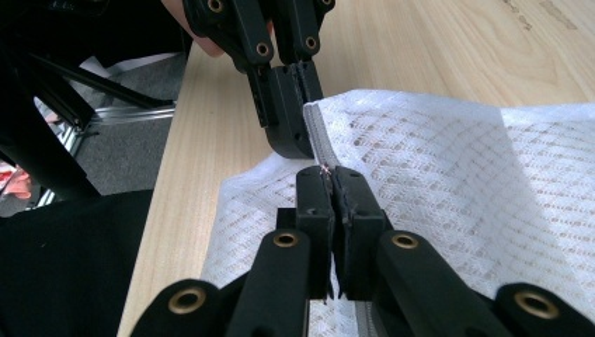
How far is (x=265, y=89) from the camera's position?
0.13 m

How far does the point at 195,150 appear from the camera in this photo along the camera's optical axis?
203 mm

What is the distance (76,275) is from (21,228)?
5.8 cm

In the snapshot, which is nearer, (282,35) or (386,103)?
(386,103)

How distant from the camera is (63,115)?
1.12 m

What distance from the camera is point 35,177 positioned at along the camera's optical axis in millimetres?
363

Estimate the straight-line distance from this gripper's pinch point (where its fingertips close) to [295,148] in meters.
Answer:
0.03

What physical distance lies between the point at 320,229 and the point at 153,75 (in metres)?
1.47

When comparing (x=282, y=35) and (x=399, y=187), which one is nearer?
(x=399, y=187)

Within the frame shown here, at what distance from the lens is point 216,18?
0.390ft

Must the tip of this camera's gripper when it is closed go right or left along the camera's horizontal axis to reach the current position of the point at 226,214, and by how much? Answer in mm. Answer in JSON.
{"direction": "left", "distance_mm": 48}

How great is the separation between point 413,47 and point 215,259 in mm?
205

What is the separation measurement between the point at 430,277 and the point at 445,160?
8.1 cm

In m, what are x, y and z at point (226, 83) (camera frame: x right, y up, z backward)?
(-0.055, 0.066, -0.238)

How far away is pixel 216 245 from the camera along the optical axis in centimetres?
16.2

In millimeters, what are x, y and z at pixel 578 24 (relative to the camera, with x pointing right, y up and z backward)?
(202, 103, -218)

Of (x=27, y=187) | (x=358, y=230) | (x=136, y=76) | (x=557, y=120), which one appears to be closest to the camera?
(x=358, y=230)

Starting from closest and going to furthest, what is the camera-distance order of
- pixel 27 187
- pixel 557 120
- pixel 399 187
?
1. pixel 399 187
2. pixel 557 120
3. pixel 27 187

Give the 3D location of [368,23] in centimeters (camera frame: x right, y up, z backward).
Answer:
(6.0, 12.2, -25.6)

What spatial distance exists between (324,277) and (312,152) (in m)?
0.07

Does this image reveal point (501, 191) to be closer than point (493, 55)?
Yes

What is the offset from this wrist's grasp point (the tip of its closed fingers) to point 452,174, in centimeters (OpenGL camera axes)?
(5.2, 0.4, -0.6)

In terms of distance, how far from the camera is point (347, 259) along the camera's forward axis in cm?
7.4

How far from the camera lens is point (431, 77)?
0.688 ft

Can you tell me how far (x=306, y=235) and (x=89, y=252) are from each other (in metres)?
0.20

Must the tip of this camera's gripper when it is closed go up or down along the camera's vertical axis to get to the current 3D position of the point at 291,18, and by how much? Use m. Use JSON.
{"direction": "up", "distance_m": 0.071}

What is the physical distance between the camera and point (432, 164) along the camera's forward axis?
0.12 metres
